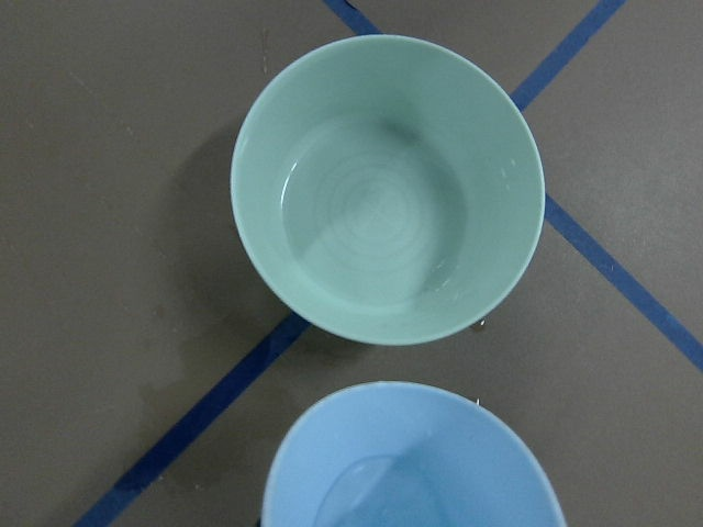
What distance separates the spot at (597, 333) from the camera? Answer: ~23.5 centimeters
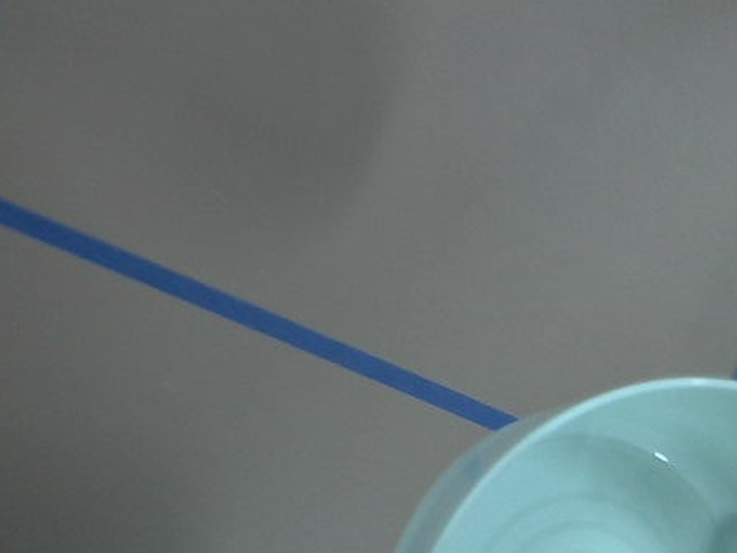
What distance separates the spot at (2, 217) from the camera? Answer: ~29.7 centimeters
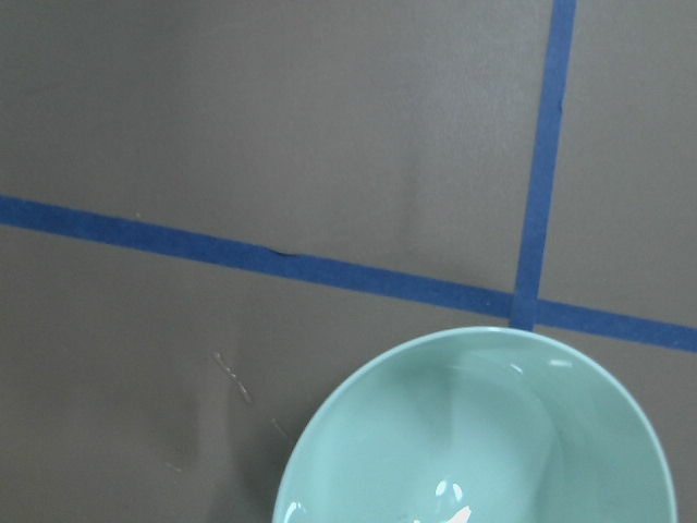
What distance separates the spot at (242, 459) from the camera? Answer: ~17.5 centimeters
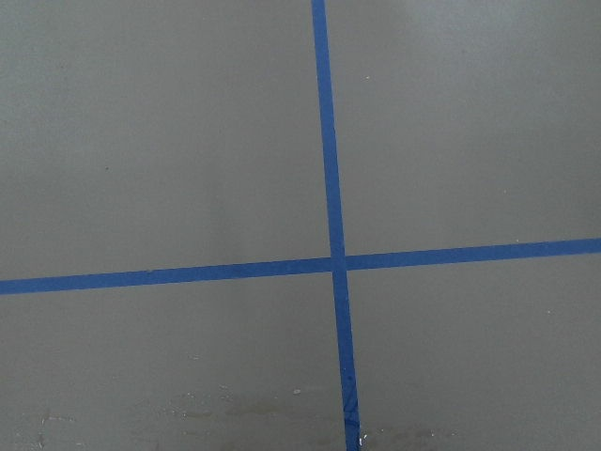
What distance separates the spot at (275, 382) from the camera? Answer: ~29.8 centimeters
